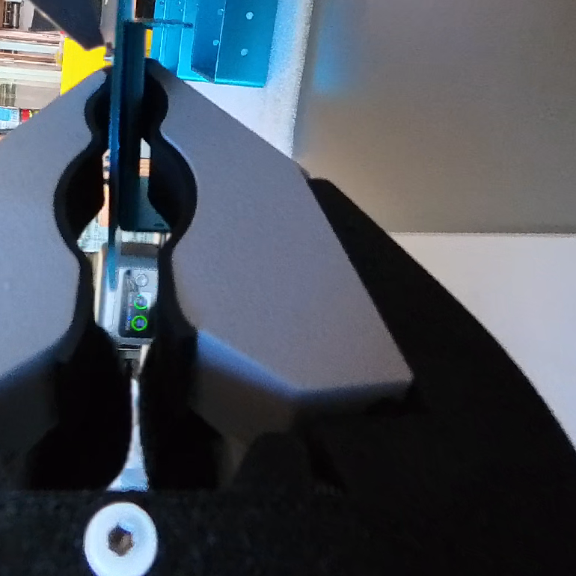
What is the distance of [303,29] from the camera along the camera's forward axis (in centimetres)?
24.5

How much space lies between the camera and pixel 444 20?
16.5 cm

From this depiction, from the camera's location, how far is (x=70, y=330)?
0.235 ft

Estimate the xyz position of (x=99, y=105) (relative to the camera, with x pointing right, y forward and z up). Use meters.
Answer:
(-0.035, 0.107, 0.034)

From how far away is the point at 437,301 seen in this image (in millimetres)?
86

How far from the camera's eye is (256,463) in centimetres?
6.6

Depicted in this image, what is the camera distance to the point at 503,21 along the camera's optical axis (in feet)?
0.480

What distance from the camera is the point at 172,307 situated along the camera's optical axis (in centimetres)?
7.7

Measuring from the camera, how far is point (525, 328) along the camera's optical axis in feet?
0.491

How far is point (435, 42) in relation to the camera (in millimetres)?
169
